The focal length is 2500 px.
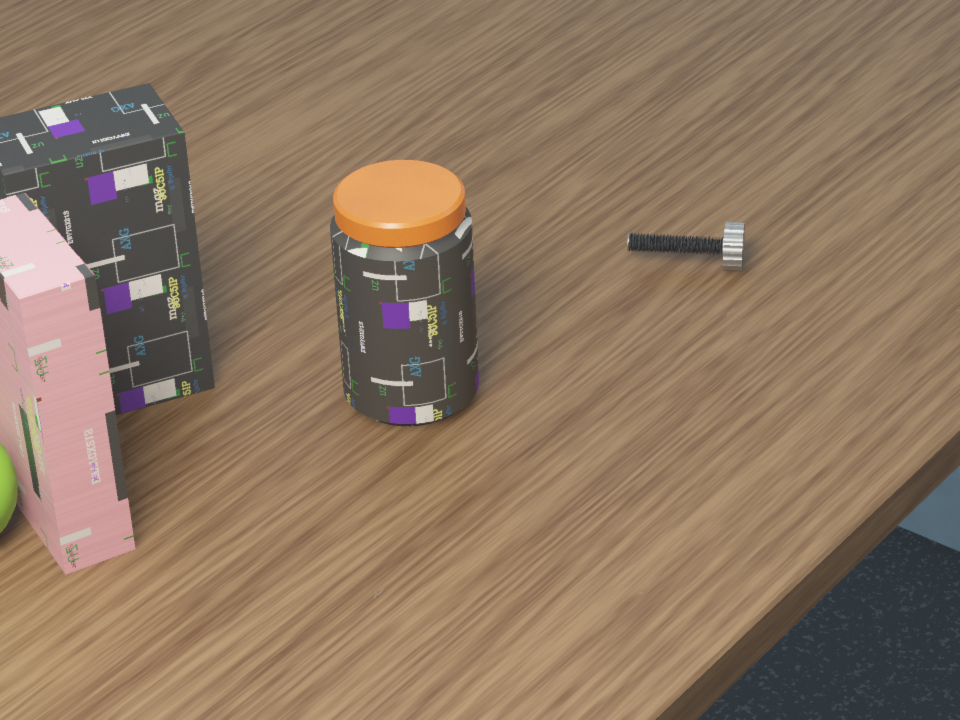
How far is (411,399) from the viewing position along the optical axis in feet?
4.423

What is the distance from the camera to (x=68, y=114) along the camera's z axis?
132.8 centimetres

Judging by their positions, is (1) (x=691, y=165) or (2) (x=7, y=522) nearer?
(2) (x=7, y=522)

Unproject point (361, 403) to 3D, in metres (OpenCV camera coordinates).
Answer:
(-0.065, 0.024, 1.362)

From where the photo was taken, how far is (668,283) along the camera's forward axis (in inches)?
58.05

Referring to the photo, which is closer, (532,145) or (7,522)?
(7,522)

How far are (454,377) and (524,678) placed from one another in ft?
0.709

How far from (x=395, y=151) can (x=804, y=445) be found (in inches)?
15.86

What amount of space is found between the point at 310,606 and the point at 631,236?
35.6 cm

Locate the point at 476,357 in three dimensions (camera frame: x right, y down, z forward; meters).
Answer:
(-0.002, -0.001, 1.370)

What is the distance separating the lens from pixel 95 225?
1.316m

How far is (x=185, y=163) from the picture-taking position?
1.319 m

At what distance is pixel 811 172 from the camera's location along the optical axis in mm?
1575

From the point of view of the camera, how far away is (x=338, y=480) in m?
1.328

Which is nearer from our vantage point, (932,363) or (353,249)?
(353,249)

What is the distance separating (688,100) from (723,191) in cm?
12.0

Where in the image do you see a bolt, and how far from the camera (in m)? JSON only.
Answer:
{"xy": [697, 244], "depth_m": 1.478}

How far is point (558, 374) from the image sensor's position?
1401mm
